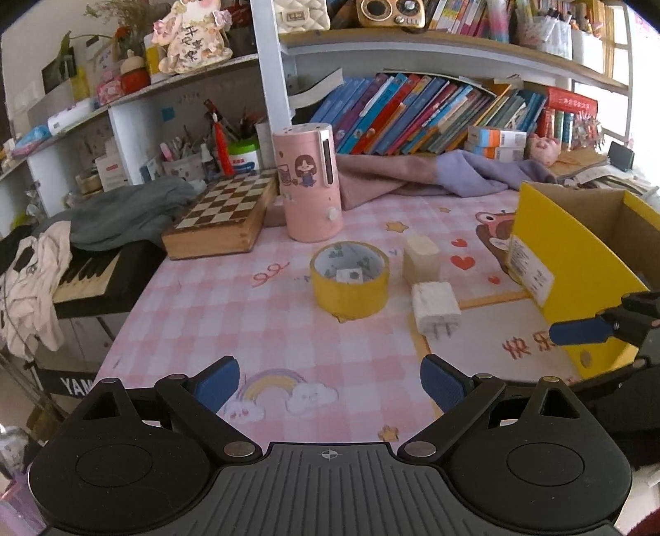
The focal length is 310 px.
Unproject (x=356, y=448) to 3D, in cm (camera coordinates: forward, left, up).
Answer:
(6.1, -0.5, -3.6)

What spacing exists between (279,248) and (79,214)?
0.521 metres

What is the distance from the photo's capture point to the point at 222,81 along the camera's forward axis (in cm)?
70.4

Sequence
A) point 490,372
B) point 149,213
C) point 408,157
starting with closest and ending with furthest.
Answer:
point 490,372 → point 149,213 → point 408,157

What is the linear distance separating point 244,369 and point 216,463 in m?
0.239

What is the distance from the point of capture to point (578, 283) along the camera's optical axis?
0.228m

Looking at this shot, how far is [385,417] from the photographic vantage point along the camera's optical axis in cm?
23.4

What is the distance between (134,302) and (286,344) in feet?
0.936

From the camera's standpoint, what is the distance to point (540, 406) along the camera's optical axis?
67 mm

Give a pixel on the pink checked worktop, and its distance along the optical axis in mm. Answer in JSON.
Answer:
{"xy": [248, 322], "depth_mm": 337}

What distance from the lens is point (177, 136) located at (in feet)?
2.525

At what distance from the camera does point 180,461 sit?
0.170 feet

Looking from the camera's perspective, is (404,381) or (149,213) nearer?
(404,381)

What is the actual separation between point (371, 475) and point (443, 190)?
592mm

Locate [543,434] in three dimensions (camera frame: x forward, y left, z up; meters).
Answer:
(0.055, -0.052, -0.036)

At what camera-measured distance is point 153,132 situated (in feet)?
2.352

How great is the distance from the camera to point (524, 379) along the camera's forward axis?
23.8 centimetres
